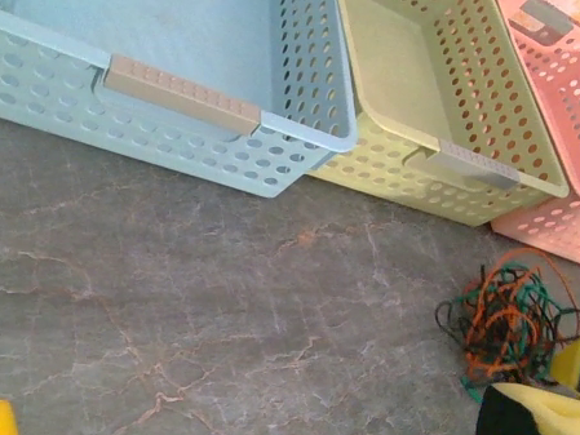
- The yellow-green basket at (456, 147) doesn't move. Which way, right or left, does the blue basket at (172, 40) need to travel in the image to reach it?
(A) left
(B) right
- (B) right
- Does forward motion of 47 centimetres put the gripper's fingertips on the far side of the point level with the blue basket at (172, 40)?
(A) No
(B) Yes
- (B) Yes
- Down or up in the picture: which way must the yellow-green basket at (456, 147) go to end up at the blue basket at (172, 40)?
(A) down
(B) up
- (B) up
